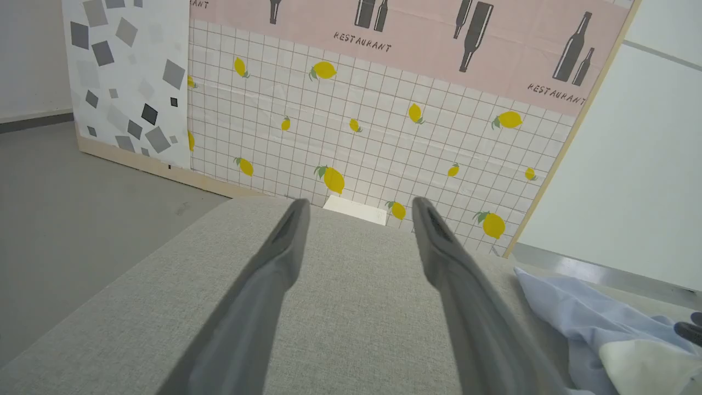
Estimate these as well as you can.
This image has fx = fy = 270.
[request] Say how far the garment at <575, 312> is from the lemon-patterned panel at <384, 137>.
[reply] about 70 cm
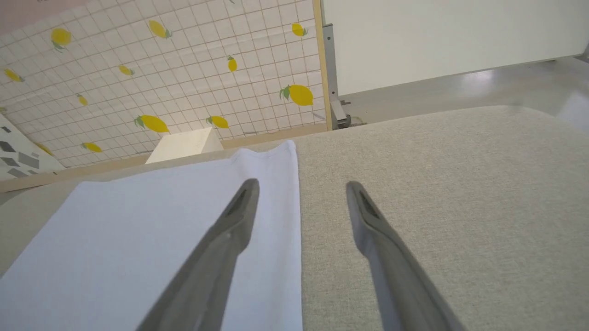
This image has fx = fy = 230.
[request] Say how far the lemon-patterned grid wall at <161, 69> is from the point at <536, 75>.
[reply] about 161 cm
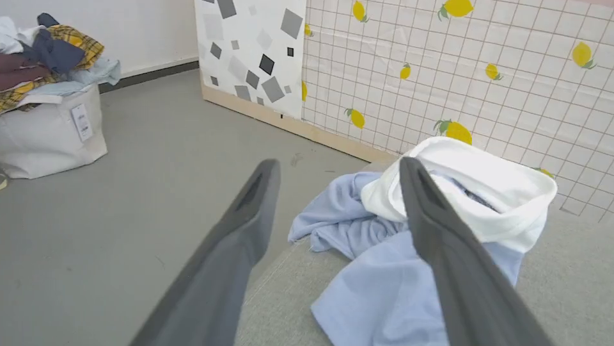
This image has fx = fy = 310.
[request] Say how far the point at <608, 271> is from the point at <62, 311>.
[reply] about 94 cm
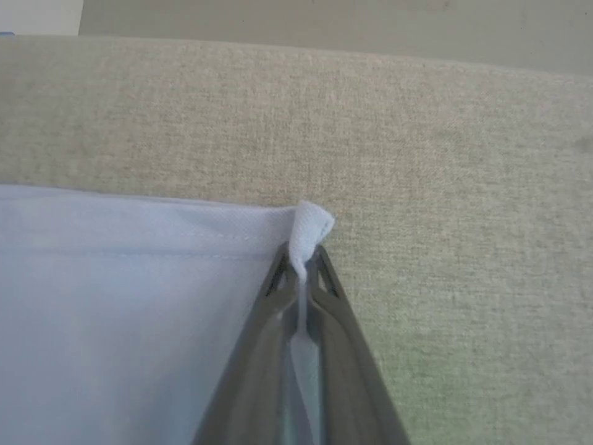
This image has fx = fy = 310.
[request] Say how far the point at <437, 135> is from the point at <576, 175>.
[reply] about 6 cm
